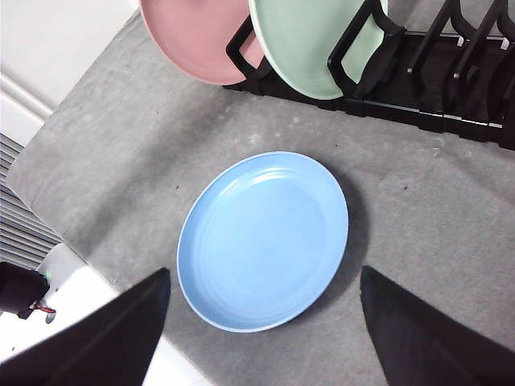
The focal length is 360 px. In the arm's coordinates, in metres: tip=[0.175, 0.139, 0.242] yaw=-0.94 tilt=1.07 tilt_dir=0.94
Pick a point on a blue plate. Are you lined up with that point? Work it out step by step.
Blue plate: at (263, 240)
Where the gripper would land if lowered vertically: (401, 377)
Offset right in the picture ~ -0.112 m
Offset up in the picture ~ 0.137 m
Picture right, in the arm's axes = (cos(yaw), sin(yaw)) = (cos(-0.94), sin(-0.94)) = (0.590, -0.808)
Picture up, in the arm's axes = (-sin(yaw), cos(yaw)) = (0.808, 0.590)
Move = offset right * picture right + offset up * picture up = -0.112 * (0.590, -0.808) + 0.137 * (0.808, 0.590) = (0.045, 0.171) m
New position = tip + move = (0.175, 0.139) + (0.045, 0.171) = (0.220, 0.310) m
Length of the move = sqrt(0.045**2 + 0.171**2) = 0.177 m
Lined up (within 0.02 m)? 0.177 >= 0.02, so no
